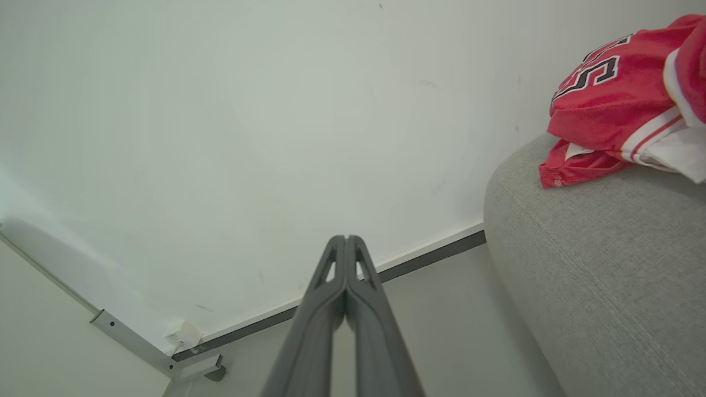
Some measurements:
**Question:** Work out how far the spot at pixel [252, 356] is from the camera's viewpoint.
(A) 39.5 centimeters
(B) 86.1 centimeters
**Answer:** B

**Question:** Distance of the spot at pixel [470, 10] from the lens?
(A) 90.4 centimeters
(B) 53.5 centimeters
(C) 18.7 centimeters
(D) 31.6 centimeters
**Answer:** B

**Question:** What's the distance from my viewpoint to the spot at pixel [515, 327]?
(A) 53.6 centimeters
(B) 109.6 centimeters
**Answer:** A

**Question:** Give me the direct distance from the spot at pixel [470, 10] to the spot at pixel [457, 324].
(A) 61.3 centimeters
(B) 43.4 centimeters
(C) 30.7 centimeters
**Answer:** A

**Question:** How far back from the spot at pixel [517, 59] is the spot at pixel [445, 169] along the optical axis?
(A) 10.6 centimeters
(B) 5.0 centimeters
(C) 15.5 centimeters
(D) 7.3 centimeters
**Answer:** A

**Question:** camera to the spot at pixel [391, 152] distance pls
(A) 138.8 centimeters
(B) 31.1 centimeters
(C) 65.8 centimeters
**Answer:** C

